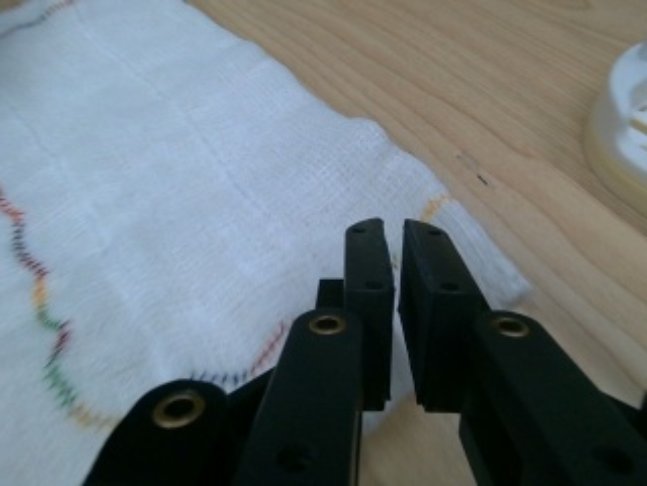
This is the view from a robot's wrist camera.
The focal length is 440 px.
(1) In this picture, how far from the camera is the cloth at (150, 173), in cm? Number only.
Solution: 16.4
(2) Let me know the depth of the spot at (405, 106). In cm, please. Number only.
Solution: 17.7
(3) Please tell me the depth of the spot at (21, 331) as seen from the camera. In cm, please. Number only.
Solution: 13.8
